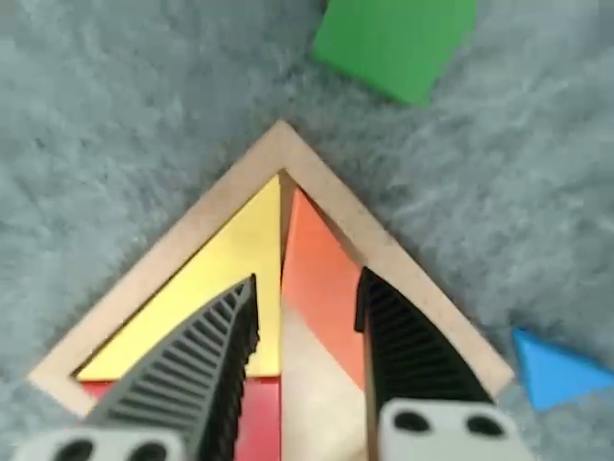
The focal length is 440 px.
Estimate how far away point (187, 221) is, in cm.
12.9
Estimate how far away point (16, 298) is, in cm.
14.4
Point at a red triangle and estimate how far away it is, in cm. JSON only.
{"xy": [320, 278], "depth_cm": 13.7}
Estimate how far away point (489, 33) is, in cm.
12.1
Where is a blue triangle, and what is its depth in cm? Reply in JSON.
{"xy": [557, 375], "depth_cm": 14.7}
